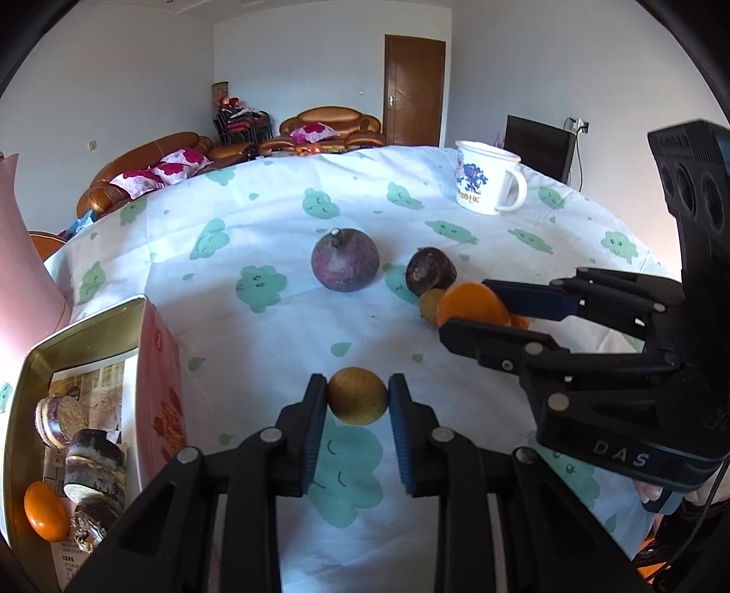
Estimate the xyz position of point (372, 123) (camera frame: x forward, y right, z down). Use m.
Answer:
(3.097, 0.209, -2.503)

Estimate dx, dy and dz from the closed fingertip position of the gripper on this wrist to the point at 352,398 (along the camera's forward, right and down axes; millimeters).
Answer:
(-22, -2, 0)

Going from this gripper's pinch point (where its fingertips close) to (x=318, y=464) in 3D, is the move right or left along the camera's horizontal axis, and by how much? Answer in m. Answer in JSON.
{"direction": "left", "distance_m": 0.019}

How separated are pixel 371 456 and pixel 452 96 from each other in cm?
442.9

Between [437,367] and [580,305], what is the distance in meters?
0.095

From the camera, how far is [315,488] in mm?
113

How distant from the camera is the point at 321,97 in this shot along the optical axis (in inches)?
123.17

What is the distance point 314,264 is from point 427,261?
0.086m

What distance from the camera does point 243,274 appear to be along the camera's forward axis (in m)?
0.239

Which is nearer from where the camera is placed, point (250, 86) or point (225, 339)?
point (225, 339)

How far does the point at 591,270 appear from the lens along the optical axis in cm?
11.6

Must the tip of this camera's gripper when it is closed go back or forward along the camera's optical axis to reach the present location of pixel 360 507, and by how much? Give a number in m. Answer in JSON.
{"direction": "back", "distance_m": 0.024}

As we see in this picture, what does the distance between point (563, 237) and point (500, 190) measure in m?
0.118

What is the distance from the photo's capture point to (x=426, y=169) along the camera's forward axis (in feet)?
1.323

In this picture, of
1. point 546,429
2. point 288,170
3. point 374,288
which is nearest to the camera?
point 546,429

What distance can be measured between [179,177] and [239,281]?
8.320 ft

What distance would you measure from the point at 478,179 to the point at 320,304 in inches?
11.37

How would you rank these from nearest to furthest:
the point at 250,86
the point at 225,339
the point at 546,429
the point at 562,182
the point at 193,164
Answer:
the point at 546,429
the point at 225,339
the point at 562,182
the point at 193,164
the point at 250,86

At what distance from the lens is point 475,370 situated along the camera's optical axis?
166 mm

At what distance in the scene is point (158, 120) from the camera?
1.994 metres

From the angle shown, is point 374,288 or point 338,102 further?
point 338,102

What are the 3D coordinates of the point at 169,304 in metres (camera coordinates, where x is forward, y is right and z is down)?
(0.209, -0.168, -0.007)

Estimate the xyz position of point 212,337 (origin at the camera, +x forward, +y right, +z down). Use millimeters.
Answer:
(184, -106, 18)

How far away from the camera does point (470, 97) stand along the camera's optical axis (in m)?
2.457

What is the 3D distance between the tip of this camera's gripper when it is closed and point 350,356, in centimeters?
4.5

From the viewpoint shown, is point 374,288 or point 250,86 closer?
point 374,288

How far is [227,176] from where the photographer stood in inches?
12.27
